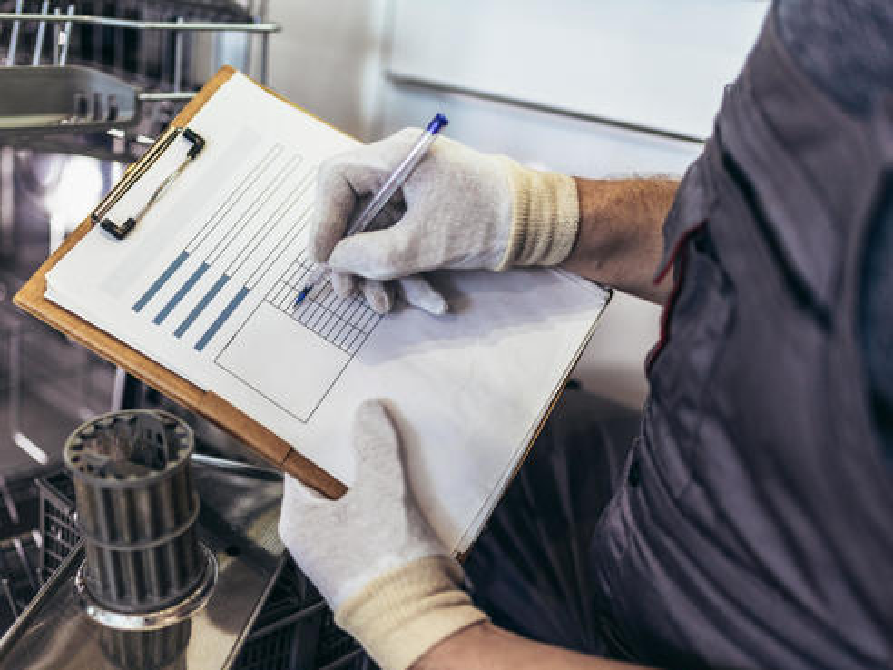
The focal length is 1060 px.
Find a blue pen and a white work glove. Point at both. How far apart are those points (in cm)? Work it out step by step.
Blue pen: pixel (380, 197), depth ≈ 74.9 cm
White work glove: pixel (378, 554), depth ≈ 67.0 cm
Difference across the image ≈ 23.9 cm
Depth difference = 74.9 - 67.0 = 7.9 cm
Straight-line distance = √(difference across the image² + depth difference²) = √(23.9² + 7.9²) = 25.2 cm
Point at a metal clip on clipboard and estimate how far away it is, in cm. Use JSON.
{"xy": [138, 175], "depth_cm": 75.5}
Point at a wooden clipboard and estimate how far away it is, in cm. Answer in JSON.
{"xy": [157, 371], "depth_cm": 70.4}
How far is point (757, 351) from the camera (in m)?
0.581
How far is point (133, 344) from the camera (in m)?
0.705
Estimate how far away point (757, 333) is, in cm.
58.2
